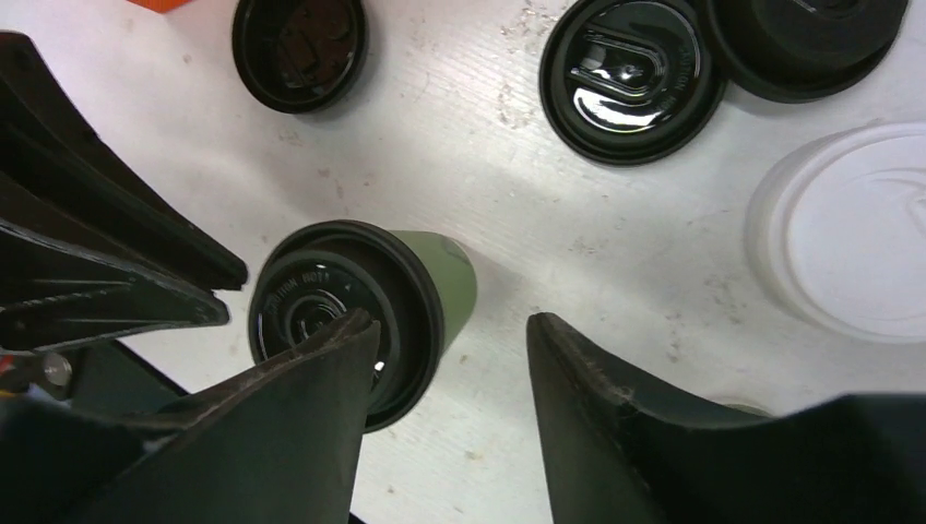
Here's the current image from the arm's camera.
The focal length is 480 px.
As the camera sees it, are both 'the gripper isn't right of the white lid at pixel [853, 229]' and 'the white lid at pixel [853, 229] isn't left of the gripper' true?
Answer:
yes
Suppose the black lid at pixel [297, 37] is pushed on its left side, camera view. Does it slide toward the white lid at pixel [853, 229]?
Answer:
yes
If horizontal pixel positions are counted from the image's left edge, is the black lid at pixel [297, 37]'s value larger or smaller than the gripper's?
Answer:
smaller
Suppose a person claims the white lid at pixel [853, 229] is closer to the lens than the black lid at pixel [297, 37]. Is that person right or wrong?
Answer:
right
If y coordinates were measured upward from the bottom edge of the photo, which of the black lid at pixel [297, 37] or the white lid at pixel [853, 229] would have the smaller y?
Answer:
the white lid
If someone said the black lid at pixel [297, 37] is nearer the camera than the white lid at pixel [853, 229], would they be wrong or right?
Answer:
wrong
